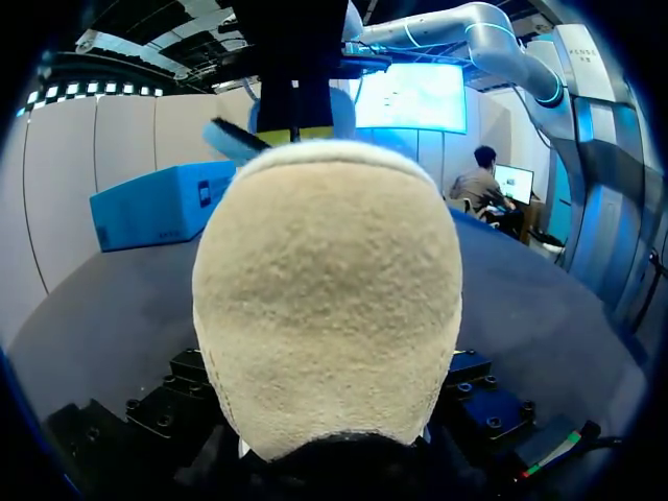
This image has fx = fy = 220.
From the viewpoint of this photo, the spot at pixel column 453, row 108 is 1.32 metres away.
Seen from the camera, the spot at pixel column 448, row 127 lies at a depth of 1.42 metres.
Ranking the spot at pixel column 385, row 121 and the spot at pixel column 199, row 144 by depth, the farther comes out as the spot at pixel column 199, row 144.
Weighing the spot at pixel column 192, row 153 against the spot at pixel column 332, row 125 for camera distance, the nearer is the spot at pixel column 332, row 125.
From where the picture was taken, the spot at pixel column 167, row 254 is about 0.30 metres away.
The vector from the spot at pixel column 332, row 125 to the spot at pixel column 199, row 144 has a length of 2.78 metres.
